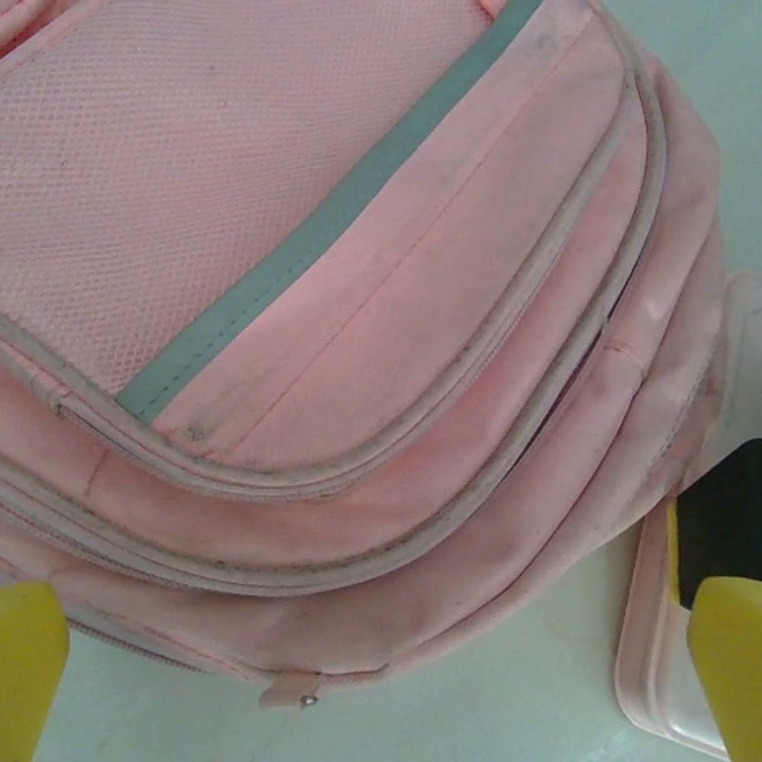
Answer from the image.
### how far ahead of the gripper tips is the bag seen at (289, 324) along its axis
around 6.7 cm

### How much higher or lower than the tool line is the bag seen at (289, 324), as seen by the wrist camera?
2.1 cm up

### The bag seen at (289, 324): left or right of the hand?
left

